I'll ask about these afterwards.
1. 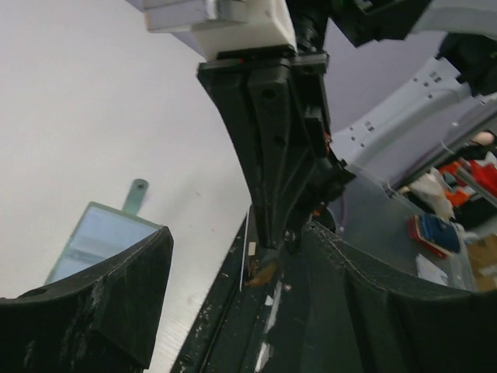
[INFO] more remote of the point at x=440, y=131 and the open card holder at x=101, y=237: The point at x=440, y=131.
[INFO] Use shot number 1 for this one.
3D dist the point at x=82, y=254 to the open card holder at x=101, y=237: 3.0 cm.
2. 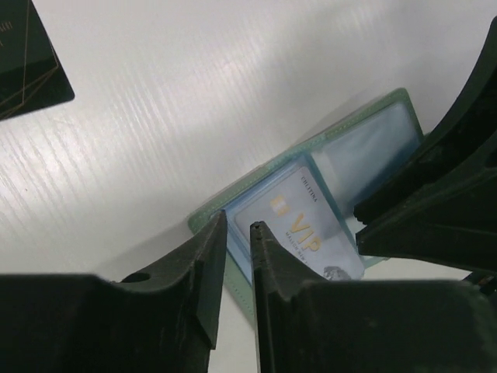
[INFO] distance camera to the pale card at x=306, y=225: 19.1 cm.
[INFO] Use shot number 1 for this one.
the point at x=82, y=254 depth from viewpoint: 35.3 cm.
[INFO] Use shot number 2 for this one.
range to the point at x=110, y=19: 15.3 cm.
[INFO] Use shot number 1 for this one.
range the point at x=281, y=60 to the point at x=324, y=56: 2.4 cm.
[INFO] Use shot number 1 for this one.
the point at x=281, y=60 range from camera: 16.8 cm.
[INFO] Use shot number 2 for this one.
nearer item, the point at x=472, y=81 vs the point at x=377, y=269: The point at x=472, y=81.
